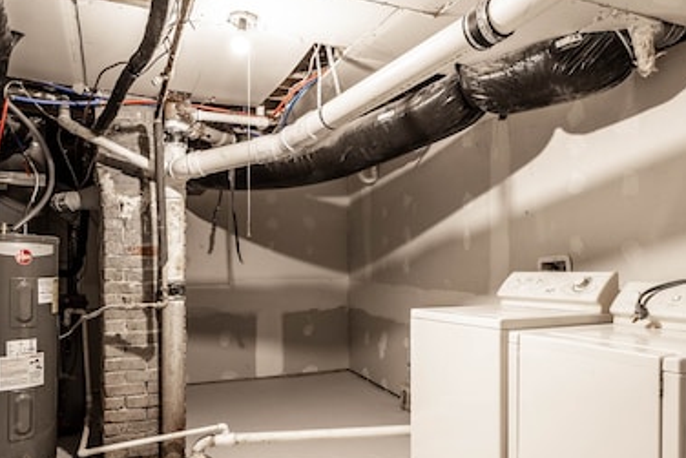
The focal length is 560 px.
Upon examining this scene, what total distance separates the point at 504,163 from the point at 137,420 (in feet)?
8.16

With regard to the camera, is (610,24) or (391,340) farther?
(391,340)

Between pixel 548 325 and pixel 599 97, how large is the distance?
121cm

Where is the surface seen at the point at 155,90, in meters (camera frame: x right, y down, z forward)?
(-1.06, -0.78, 3.36)

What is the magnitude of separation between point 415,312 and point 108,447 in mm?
1624

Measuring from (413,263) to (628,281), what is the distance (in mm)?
2090

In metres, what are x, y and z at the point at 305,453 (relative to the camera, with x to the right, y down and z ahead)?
(-0.21, 1.27, 3.09)

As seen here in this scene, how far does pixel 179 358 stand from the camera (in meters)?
2.98

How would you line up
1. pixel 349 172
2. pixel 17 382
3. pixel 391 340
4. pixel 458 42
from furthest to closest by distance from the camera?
pixel 391 340
pixel 349 172
pixel 17 382
pixel 458 42

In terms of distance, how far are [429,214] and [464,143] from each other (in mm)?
623

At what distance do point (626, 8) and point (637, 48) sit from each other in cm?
17

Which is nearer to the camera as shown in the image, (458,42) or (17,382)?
(458,42)

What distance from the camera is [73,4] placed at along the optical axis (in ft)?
7.65

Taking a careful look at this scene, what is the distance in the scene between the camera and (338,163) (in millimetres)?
3365

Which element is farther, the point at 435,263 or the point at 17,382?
the point at 435,263

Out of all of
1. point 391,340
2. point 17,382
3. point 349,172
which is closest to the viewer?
point 17,382

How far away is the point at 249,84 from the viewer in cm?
330

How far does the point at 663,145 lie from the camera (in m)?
2.28

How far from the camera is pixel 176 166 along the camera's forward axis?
304cm

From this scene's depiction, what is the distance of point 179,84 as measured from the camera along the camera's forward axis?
333 centimetres

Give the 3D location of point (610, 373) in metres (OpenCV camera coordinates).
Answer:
(0.75, 0.41, 1.50)

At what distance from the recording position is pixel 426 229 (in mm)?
4159

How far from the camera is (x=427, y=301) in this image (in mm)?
4059
